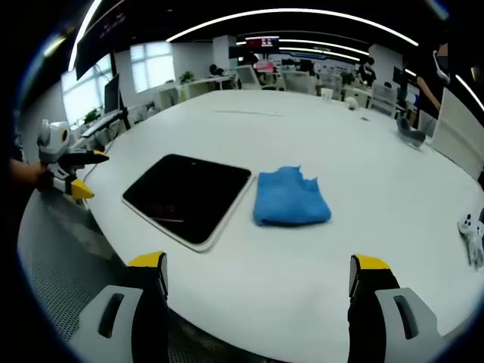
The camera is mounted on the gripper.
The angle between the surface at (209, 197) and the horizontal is 1°.
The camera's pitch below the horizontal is 41°.
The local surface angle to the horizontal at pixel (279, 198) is 13°.
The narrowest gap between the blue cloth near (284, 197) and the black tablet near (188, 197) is 0.7 inches.
